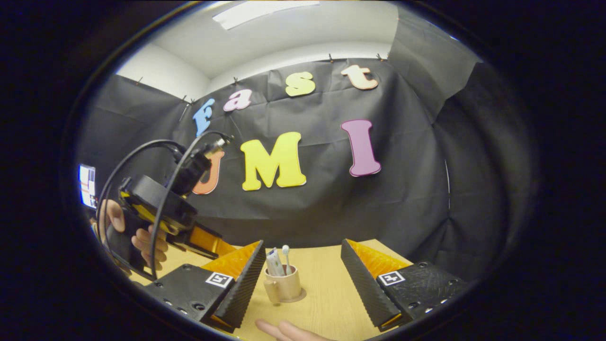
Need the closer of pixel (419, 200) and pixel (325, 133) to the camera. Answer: Pixel (419, 200).
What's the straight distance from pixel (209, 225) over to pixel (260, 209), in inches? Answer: 15.0 inches.
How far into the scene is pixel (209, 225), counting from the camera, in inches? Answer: 29.3 inches.
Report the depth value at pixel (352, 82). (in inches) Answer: 30.8 inches.
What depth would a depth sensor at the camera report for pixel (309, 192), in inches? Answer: 28.5 inches.
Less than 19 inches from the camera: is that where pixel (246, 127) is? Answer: No.
